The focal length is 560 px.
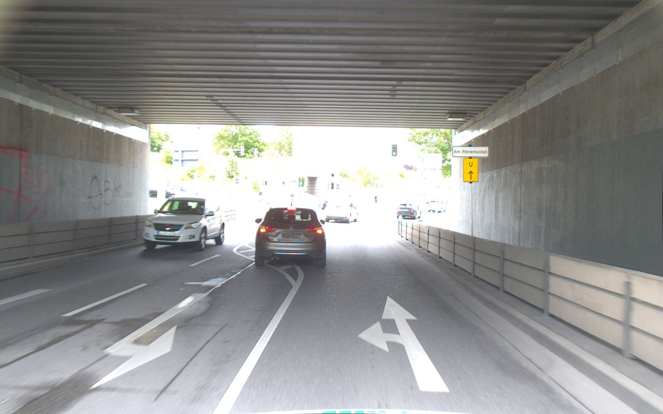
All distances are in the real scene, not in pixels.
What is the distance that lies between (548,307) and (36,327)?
21.5ft

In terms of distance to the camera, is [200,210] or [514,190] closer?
[514,190]

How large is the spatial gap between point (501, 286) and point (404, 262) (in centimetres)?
584

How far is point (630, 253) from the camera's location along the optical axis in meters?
9.93

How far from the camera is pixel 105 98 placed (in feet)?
64.9

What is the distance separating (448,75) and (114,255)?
407 inches

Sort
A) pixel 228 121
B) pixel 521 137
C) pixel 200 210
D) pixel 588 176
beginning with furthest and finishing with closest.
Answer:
pixel 228 121, pixel 200 210, pixel 521 137, pixel 588 176

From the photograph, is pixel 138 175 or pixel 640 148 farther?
pixel 138 175

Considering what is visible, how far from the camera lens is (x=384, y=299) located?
30.8ft

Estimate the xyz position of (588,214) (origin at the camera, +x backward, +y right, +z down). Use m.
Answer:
(-11.69, 5.28, 0.22)

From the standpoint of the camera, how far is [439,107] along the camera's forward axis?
20403 mm

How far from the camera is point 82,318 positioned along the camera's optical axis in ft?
24.3

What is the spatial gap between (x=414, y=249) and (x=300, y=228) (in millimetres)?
7035

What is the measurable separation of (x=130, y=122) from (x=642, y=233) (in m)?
20.8

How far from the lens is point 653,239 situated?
30.3ft

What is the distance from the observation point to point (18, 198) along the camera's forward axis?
52.8 feet

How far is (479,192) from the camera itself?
69.8 feet

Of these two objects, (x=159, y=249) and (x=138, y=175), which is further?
(x=138, y=175)

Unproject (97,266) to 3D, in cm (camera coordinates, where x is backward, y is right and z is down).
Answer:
(-1303, -560, 139)

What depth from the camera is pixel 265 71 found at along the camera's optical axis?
15.4 metres

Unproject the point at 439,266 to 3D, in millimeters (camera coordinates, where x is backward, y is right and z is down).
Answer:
(-13911, 2563, 1494)

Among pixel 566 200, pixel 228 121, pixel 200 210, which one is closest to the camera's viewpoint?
pixel 566 200

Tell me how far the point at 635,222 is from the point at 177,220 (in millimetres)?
12711
